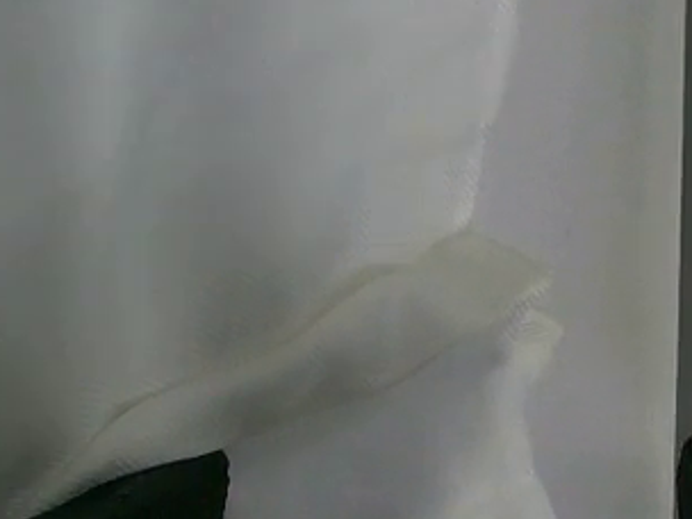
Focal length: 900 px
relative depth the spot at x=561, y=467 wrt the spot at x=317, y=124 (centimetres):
7
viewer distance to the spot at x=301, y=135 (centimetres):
16
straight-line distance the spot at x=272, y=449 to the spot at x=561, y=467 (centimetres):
11
